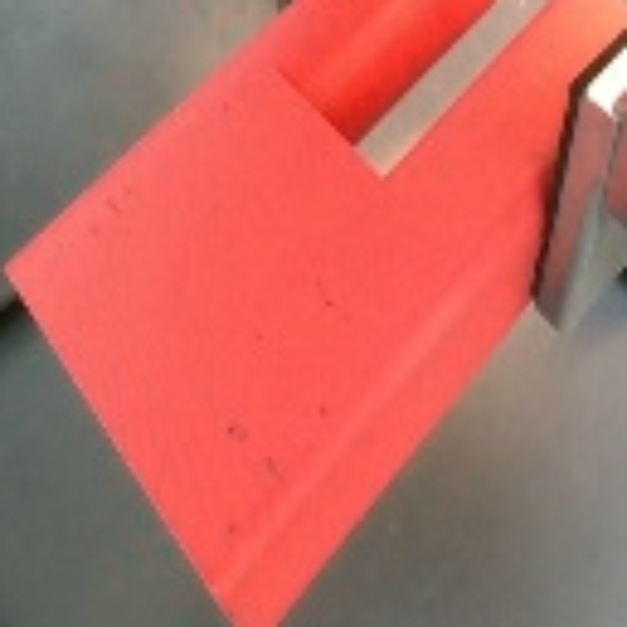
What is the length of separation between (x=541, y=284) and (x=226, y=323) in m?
0.057

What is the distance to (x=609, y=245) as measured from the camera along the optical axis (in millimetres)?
128

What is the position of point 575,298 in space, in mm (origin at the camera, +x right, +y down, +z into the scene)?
(47, -2, 132)

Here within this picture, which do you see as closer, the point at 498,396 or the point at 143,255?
the point at 143,255

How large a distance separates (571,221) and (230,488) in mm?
63

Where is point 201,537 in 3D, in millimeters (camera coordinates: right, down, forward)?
(-16, 24, 111)

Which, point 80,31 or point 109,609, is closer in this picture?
point 109,609

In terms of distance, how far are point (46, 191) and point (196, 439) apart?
0.175 m

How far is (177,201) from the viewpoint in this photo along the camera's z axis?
5.33 inches

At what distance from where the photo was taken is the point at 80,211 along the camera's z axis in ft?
0.451

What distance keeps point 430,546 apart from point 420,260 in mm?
121

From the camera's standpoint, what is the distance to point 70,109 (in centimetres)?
27.2

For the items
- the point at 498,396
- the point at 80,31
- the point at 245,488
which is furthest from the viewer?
the point at 80,31

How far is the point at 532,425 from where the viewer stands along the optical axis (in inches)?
9.45

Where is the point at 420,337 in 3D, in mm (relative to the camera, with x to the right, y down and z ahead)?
(17, 3, 120)

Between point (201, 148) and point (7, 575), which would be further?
point (7, 575)

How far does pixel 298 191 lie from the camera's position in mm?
133

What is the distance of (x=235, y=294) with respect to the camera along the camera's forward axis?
0.415 ft

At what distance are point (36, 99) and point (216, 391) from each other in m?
0.178

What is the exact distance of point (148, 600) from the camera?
230 millimetres

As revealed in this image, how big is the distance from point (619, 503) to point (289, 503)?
15.2cm

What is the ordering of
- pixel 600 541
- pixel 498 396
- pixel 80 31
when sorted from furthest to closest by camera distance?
pixel 80 31 → pixel 498 396 → pixel 600 541

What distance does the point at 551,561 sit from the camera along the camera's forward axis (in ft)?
0.729
